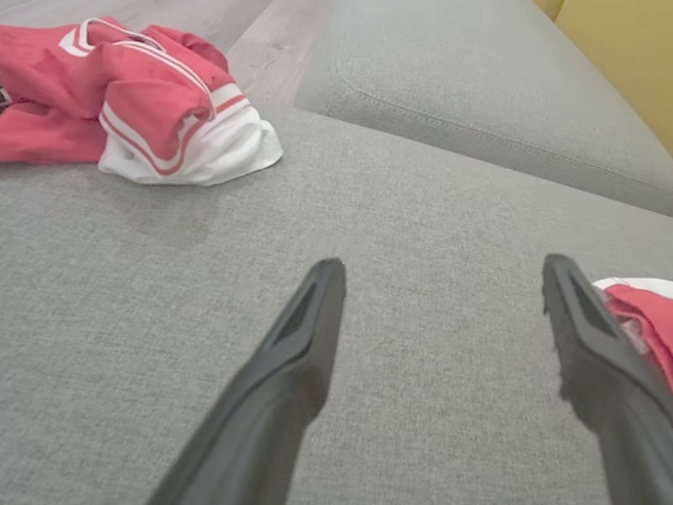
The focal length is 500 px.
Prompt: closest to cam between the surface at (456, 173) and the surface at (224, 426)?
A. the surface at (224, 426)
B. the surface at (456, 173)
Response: A

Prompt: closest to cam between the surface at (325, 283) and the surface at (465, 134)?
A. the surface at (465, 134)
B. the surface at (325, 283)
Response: B

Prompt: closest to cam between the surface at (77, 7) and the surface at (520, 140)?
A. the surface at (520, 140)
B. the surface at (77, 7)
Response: A

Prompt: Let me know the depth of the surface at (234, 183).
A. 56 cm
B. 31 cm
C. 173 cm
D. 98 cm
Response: B

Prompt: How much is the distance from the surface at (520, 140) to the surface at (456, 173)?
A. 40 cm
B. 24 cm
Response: B

